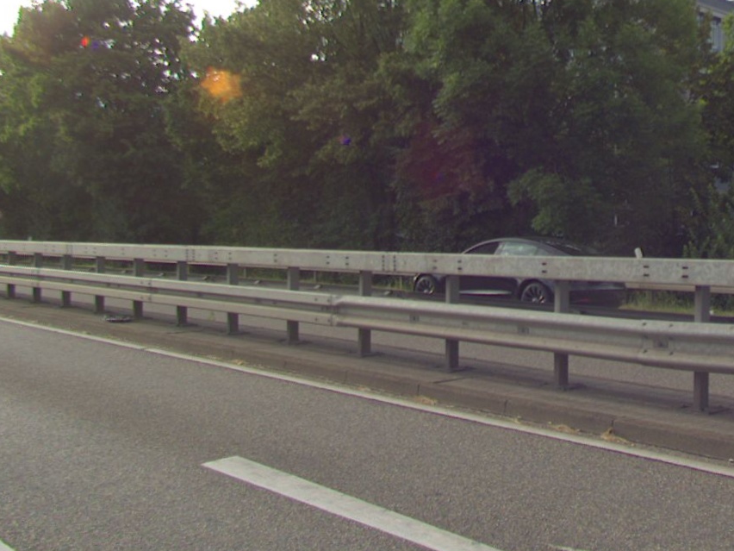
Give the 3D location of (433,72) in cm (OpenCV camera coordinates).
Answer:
(168, -495, 2135)

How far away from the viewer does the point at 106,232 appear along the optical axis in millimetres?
43868

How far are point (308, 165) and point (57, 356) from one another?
69.6 ft

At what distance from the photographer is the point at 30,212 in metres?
53.2

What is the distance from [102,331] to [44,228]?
43.8 meters

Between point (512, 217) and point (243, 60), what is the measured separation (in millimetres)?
9491

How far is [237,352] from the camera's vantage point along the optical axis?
9683 mm

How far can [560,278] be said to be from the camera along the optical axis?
6.69 metres

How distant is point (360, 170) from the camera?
92.0ft

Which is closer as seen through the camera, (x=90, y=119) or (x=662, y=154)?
(x=662, y=154)

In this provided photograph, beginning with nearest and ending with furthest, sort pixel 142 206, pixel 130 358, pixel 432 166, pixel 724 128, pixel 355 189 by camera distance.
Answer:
pixel 130 358 → pixel 432 166 → pixel 355 189 → pixel 724 128 → pixel 142 206

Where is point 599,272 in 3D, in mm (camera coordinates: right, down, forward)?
(1755, -16, 6354)

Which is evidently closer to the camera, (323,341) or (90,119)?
(323,341)

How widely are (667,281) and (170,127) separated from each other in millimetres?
30599

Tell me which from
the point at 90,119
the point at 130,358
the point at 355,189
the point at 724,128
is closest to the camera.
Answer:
the point at 130,358

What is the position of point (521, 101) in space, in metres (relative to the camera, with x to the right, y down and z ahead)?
(3.76, -4.13, 20.49)

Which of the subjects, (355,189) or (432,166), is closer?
(432,166)

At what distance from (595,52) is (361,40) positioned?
10.8 m

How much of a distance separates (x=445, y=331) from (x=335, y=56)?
81.3ft

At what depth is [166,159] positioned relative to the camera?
40.5 metres

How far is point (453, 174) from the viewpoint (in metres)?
23.8

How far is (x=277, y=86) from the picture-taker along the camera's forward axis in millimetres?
27359

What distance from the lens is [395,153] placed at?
79.5ft
